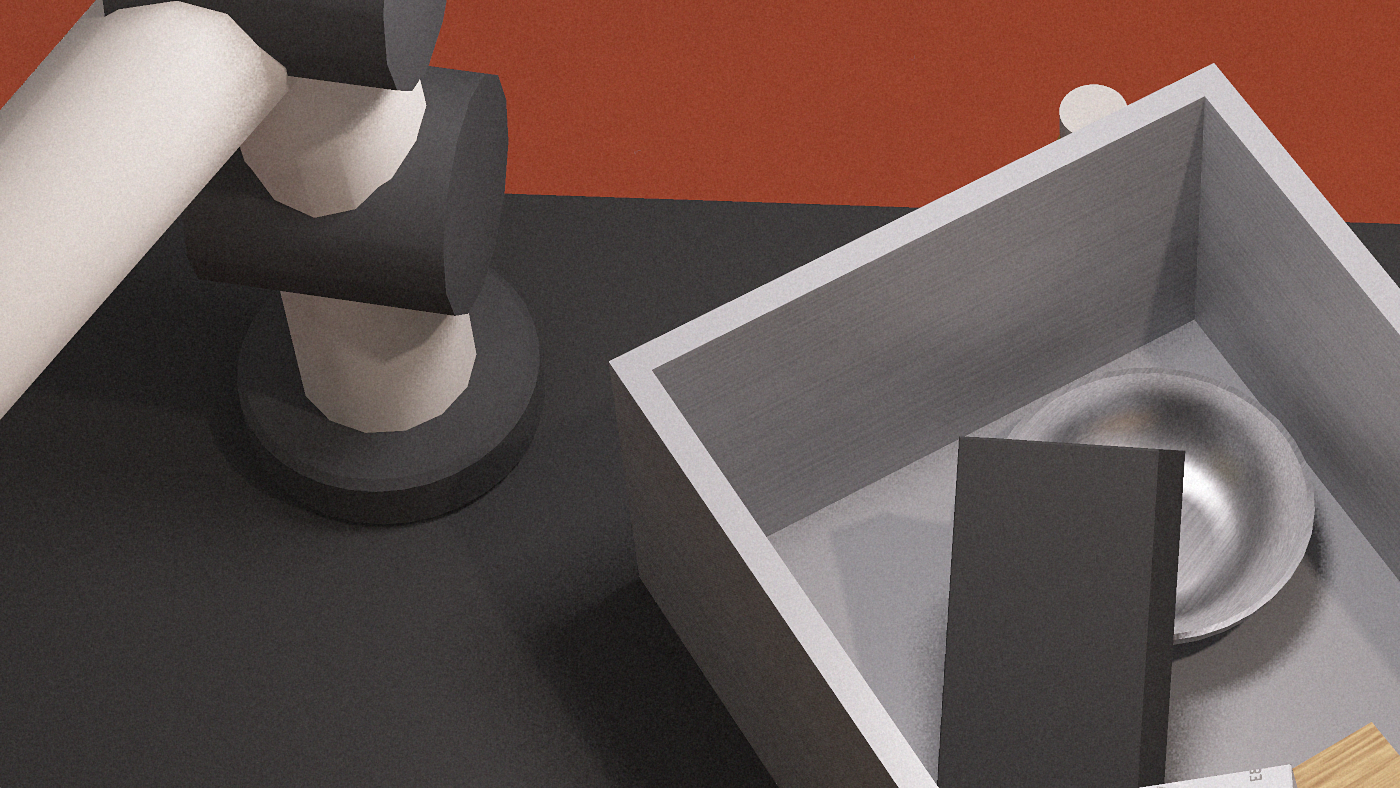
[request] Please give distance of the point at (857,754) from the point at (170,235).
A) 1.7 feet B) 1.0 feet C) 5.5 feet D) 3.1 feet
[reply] A) 1.7 feet
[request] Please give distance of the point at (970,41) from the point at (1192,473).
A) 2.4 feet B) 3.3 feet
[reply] B) 3.3 feet
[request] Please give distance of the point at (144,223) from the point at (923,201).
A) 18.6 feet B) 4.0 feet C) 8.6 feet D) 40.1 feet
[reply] B) 4.0 feet
